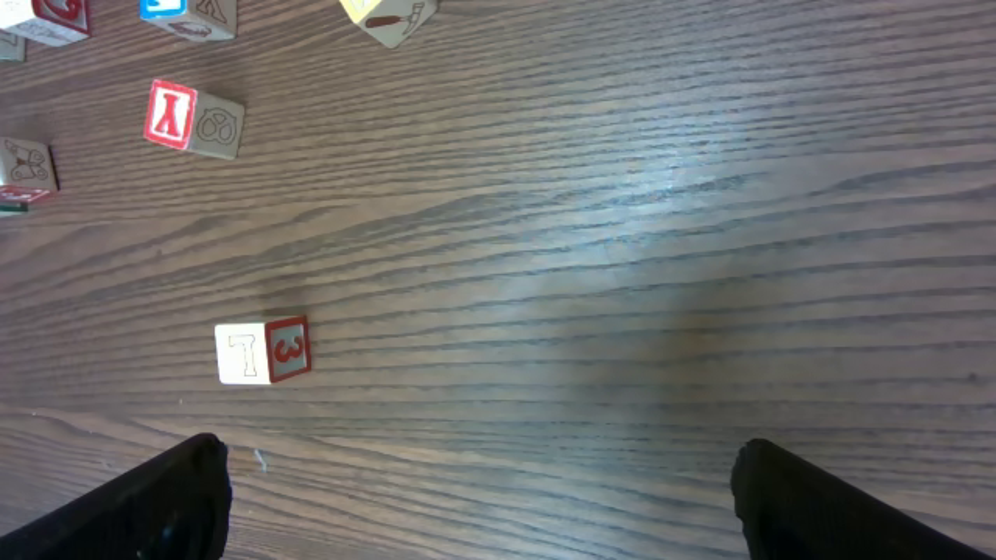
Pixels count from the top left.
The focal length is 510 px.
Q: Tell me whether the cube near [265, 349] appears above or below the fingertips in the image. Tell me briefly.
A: The cube near [265, 349] appears above the fingertips in the image.
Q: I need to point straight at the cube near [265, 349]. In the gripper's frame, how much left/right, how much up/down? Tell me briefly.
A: Move the gripper 10.7 cm left and 5.6 cm down.
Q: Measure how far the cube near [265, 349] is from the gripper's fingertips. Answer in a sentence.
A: From the end effector fingertips to the cube near [265, 349] it is 17.5 cm.
